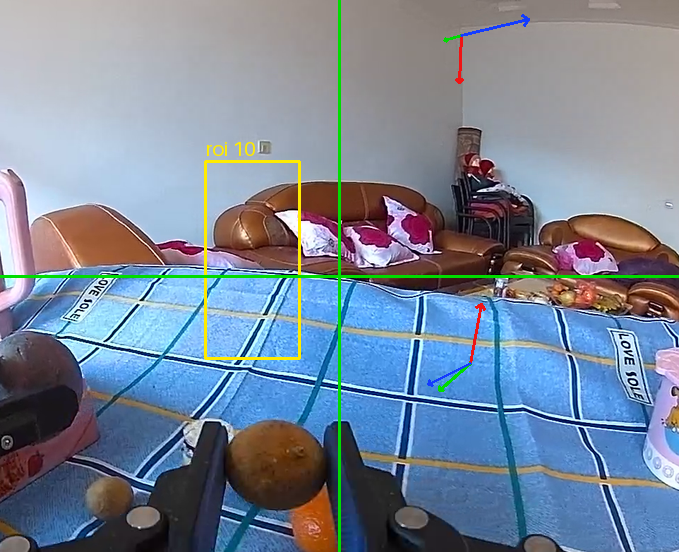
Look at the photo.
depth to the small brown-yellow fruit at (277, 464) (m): 0.10
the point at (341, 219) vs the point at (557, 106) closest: point at (341, 219)
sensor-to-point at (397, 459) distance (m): 0.27
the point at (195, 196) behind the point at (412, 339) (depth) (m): 2.17
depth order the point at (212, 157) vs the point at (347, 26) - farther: point at (347, 26)
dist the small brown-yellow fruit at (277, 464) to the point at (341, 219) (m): 2.87
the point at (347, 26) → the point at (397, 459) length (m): 3.64
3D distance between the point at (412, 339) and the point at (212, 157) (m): 2.49
